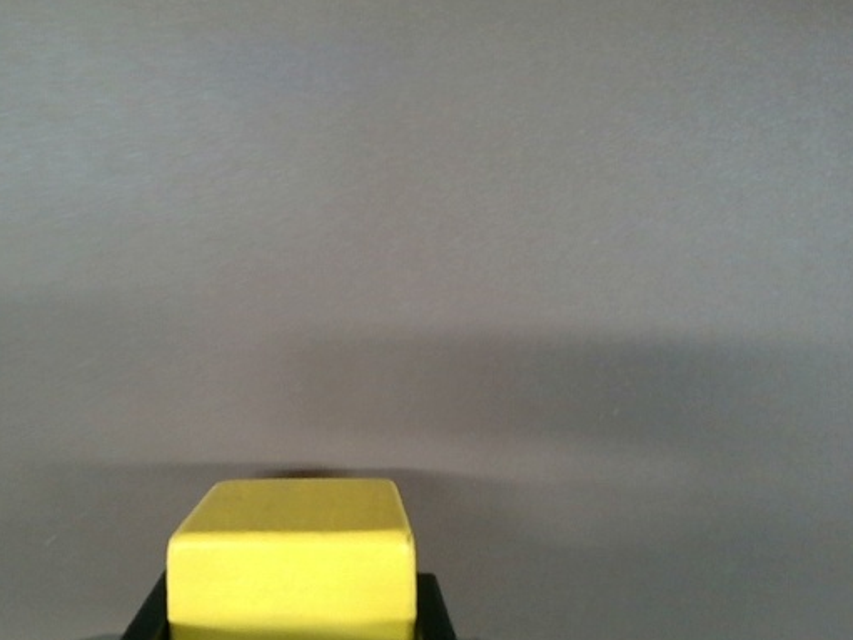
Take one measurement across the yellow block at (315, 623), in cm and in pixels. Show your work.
Actual size ≈ 4.8 cm
Endpoints: (169, 623), (413, 623)
Size in pixels = 413 − 169 = 244 px
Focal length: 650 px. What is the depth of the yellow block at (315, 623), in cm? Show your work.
Distance from the camera = focal length × actual size ÷ size in pixels = 650 × 4.8 ÷ 244 = 12.8 cm
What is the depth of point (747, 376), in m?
0.187
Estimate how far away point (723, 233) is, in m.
0.180
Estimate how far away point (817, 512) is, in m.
0.194
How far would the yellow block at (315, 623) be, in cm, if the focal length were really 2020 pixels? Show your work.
Distance from the camera = focal length × actual size ÷ size in pixels = 2020 × 4.8 ÷ 244 = 39.7 cm
